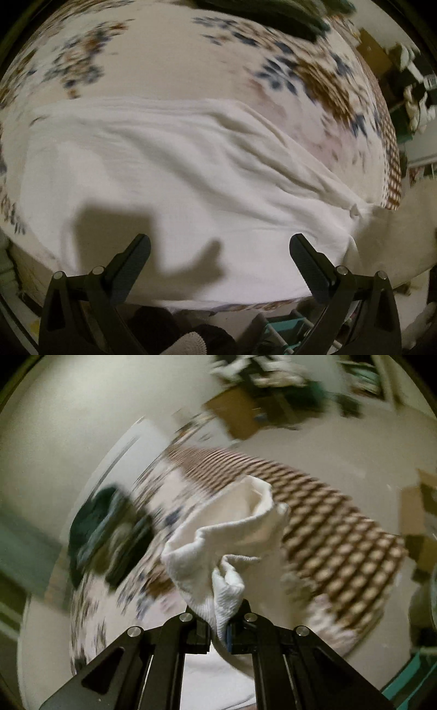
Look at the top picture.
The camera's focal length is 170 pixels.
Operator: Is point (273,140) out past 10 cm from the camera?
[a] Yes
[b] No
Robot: [a]
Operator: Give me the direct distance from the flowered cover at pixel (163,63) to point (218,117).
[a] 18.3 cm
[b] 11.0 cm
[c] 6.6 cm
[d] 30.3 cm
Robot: [b]
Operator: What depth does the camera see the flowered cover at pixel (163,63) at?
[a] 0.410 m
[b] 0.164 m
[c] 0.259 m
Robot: [b]
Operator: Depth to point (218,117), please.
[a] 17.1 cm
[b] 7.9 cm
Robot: [a]
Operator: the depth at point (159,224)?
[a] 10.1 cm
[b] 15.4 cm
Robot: [b]
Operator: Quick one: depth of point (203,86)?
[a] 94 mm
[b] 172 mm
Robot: [b]
